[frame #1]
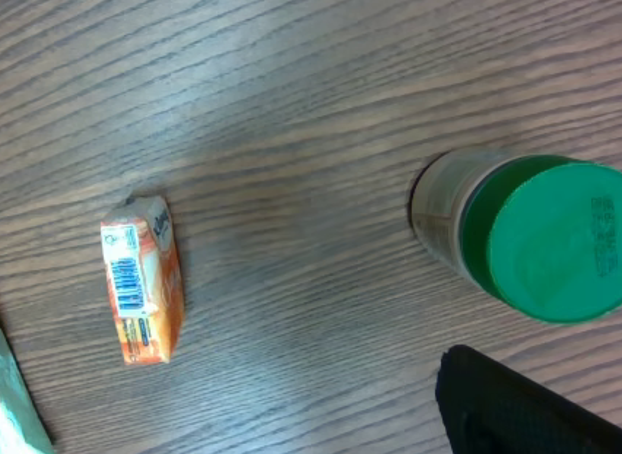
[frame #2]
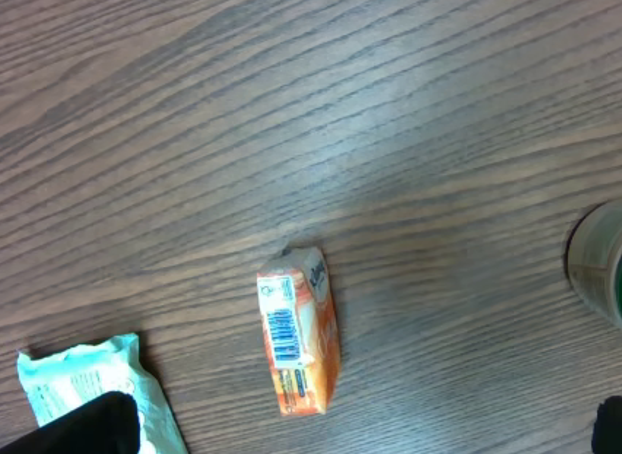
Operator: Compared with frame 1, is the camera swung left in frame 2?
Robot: yes
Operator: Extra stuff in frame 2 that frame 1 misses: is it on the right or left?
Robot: left
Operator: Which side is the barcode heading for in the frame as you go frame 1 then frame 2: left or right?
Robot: right
